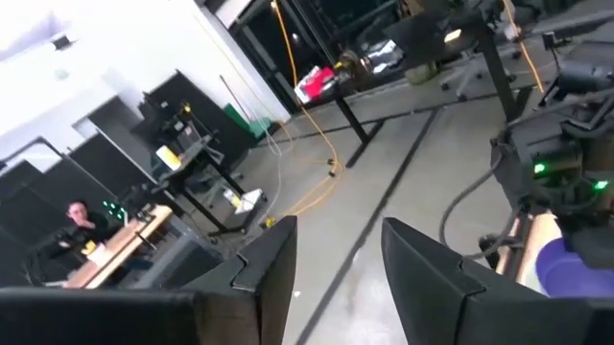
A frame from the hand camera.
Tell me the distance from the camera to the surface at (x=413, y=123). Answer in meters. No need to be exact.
From the lens, the surface at (x=413, y=123) is about 3.0 meters away.
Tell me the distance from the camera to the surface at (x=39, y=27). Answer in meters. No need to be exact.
From the lens, the surface at (x=39, y=27) is about 3.1 meters away.
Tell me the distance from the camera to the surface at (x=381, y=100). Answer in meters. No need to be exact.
From the lens, the surface at (x=381, y=100) is about 3.9 meters away.
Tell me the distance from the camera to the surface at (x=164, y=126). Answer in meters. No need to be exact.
From the lens, the surface at (x=164, y=126) is about 2.9 meters away.
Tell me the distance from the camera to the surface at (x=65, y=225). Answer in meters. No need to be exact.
From the lens, the surface at (x=65, y=225) is about 2.9 meters away.
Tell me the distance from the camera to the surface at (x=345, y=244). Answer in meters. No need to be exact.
From the lens, the surface at (x=345, y=244) is about 2.3 meters away.
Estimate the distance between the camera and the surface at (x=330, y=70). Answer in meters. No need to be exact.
Looking through the camera, the surface at (x=330, y=70) is about 2.6 meters away.
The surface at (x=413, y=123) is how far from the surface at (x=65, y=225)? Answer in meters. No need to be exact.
The straight-line distance between the surface at (x=65, y=225) and the surface at (x=413, y=123) is 3.5 meters.
